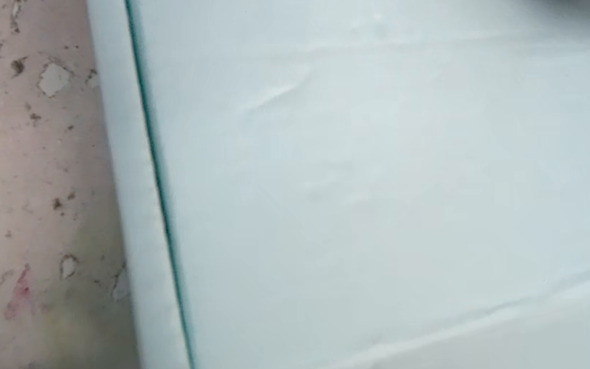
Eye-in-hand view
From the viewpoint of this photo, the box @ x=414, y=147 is 9.9 centimeters away.
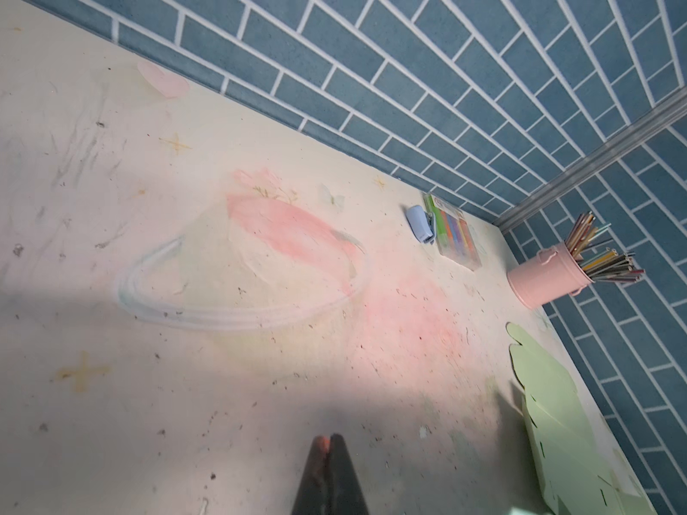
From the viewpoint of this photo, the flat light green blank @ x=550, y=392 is 49.7 centimeters away.
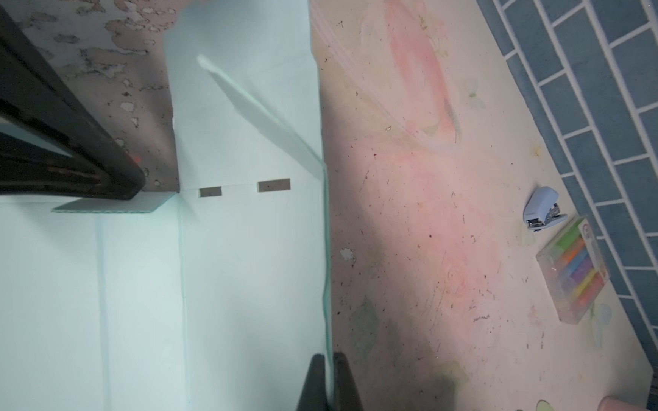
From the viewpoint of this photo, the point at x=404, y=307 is 24.8 centimeters away.
